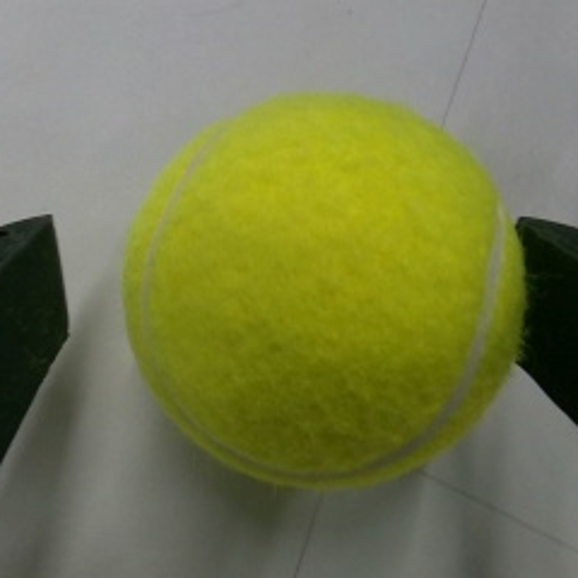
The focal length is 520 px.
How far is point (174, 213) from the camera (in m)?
0.071
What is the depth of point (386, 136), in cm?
7.0
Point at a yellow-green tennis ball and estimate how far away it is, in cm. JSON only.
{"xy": [323, 270], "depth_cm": 6.3}
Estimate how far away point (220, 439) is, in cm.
7.5
